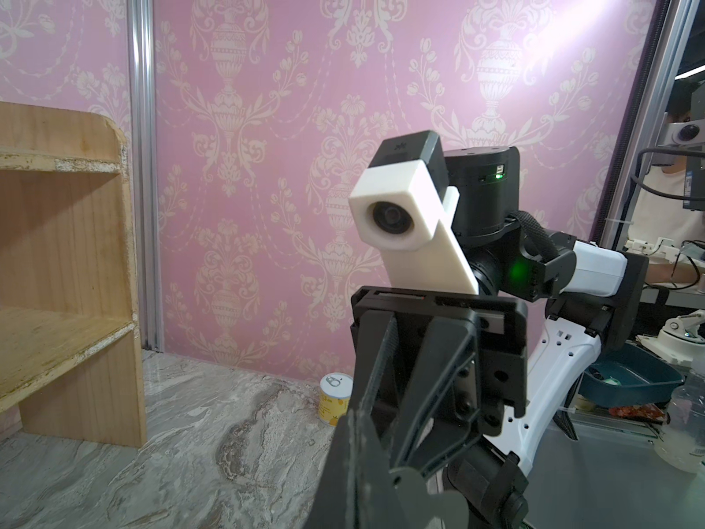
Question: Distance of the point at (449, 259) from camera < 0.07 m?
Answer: no

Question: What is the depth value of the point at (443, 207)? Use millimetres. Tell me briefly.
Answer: The estimated depth of the point at (443, 207) from the camera is 142 mm.

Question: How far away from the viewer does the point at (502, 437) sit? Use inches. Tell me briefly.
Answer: From where the picture was taken, the point at (502, 437) is about 14.6 in away.

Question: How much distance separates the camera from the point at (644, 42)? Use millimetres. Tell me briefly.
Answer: The depth of the point at (644, 42) is 517 mm.

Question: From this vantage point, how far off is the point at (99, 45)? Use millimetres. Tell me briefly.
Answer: The distance between the lens and the point at (99, 45) is 569 mm.

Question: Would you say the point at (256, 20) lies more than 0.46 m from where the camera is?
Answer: yes

